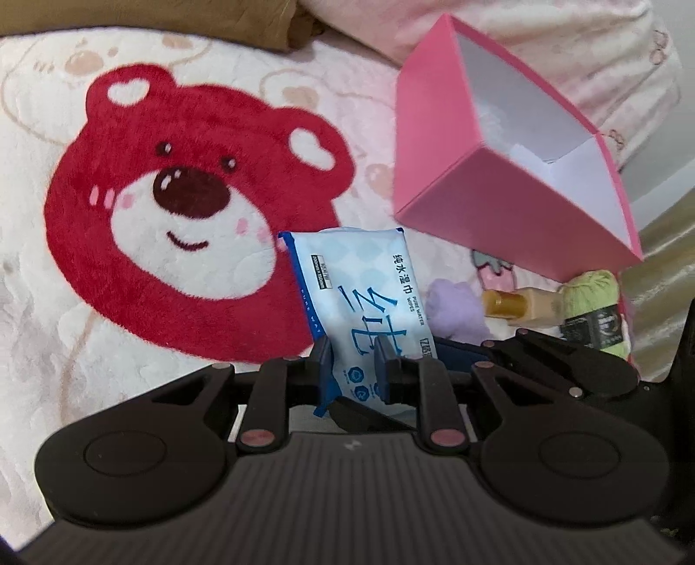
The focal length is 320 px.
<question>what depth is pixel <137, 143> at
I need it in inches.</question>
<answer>Roughly 7.1 inches</answer>
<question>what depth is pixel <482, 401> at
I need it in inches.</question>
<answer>Roughly 3.1 inches</answer>
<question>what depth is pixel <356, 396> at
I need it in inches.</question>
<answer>Roughly 6.1 inches</answer>
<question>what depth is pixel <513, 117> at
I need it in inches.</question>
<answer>Roughly 13.9 inches</answer>
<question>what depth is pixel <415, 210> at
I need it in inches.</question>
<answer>Roughly 9.4 inches</answer>
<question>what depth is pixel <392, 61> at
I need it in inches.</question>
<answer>Roughly 13.1 inches</answer>
